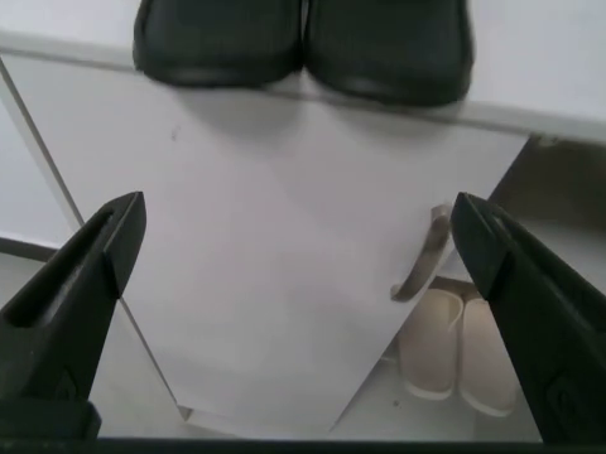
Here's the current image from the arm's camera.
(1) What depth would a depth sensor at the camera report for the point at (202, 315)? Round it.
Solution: roughly 44cm
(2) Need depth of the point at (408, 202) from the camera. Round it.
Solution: roughly 27cm
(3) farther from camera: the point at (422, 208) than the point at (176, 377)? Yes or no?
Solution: no
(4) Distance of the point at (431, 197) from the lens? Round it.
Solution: roughly 26cm
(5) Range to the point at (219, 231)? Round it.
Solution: roughly 32cm
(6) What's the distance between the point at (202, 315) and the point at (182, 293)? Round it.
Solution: roughly 5cm
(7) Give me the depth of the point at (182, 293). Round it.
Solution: roughly 41cm
